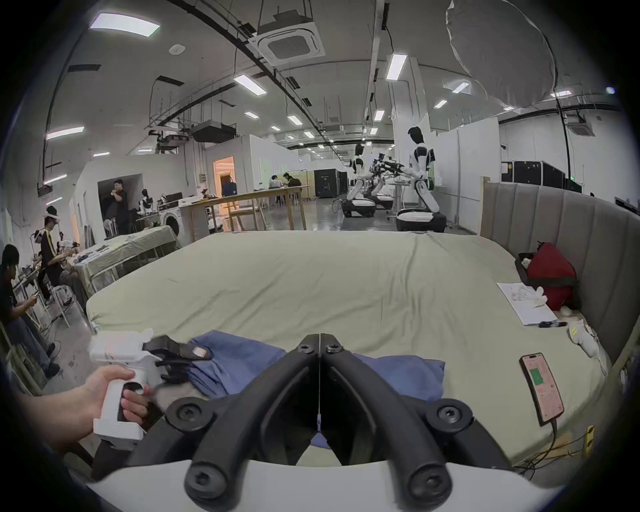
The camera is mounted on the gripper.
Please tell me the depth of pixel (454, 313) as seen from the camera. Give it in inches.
about 14.6 in
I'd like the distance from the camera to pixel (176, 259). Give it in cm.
about 91.1 cm
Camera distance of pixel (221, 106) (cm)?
about 575.8 cm
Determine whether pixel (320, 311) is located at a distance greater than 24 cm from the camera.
yes
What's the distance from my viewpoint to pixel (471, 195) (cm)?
about 223.9 cm
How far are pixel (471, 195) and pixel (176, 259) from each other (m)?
about 3.619 m
